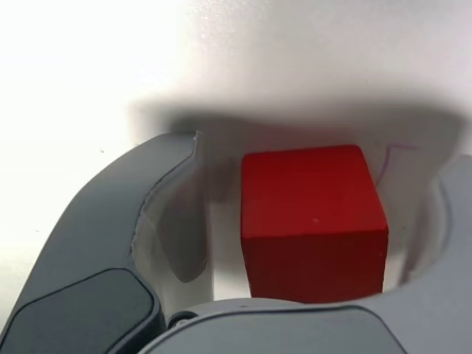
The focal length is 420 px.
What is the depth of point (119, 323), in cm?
6.6
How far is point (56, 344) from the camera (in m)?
0.064
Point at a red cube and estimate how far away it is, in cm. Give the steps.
Pixel: (313, 218)
Opposite edges: (241, 232), (385, 219)
Apparent size = √((385 - 241)² + (232 - 219)²) = 145 px
Actual size ≈ 4.0 cm
Depth = focal length · actual size / apparent size = 420 · 4.0 / 145 = 11.6 cm
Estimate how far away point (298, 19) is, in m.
0.116
